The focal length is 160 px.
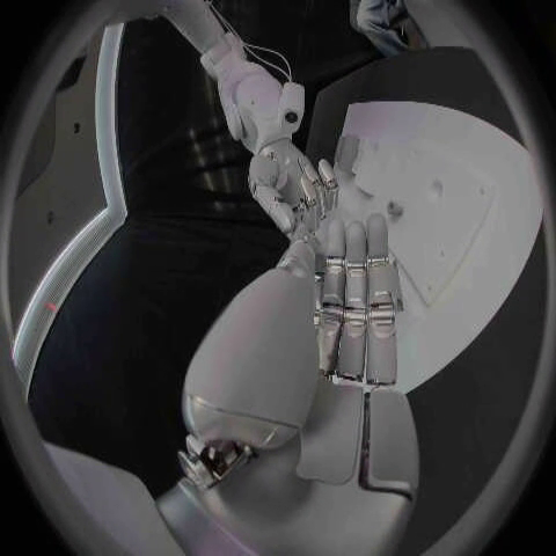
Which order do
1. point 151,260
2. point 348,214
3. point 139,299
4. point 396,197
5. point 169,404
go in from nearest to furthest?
point 396,197
point 348,214
point 169,404
point 139,299
point 151,260

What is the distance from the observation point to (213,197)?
1.406m

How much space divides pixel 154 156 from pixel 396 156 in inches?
65.59

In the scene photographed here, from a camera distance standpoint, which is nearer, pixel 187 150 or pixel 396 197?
pixel 396 197

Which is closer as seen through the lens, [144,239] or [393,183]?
[393,183]

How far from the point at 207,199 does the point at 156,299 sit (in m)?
0.941

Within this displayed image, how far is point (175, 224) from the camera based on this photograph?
1395mm

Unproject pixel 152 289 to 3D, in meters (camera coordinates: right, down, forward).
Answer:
(-0.896, 0.043, 0.899)

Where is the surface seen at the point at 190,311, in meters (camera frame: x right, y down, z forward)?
(-0.550, 0.146, 0.876)

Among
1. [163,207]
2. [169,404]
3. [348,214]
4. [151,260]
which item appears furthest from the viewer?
[163,207]

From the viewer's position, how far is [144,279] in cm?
92.9

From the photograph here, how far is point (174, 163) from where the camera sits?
1.201 meters

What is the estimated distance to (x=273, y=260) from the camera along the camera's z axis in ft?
4.167

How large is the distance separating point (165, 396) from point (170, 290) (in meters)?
0.585

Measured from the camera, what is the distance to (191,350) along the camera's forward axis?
73.4cm

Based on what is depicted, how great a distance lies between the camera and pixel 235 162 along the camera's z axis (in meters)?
1.233

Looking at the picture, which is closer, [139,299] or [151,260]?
[139,299]

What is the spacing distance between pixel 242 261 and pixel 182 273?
0.469 meters

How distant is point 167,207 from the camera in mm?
1430

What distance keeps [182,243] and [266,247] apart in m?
0.761

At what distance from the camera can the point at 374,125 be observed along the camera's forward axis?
0.172 m

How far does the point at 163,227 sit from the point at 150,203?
42.5 centimetres

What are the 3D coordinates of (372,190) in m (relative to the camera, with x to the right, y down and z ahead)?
(0.133, -0.105, 0.193)
